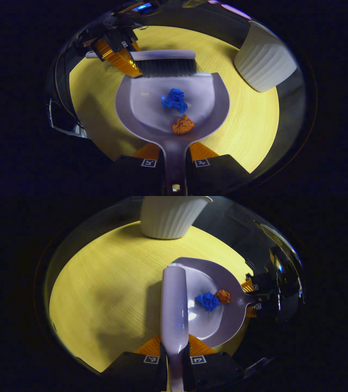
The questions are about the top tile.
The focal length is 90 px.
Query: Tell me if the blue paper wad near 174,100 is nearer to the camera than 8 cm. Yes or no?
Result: no
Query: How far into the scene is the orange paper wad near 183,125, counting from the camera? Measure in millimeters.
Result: 145 mm
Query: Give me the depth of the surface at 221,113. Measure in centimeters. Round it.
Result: 13 cm
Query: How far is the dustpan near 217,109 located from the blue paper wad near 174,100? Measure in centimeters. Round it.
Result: 8 cm
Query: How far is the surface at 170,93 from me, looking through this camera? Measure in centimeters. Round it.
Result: 17 cm
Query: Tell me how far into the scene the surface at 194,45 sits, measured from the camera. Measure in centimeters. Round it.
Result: 26 cm
